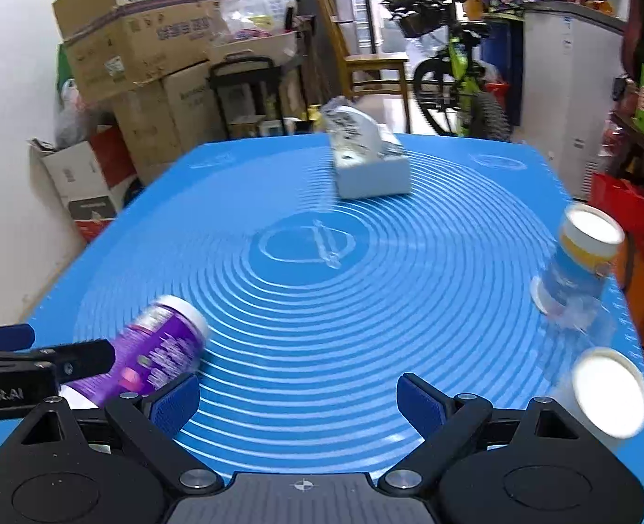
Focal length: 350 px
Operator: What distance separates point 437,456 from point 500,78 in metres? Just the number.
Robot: 2.185
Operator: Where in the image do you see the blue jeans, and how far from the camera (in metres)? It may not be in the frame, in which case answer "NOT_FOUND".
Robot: NOT_FOUND
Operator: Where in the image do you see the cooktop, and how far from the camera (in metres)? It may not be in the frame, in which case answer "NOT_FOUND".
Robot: NOT_FOUND
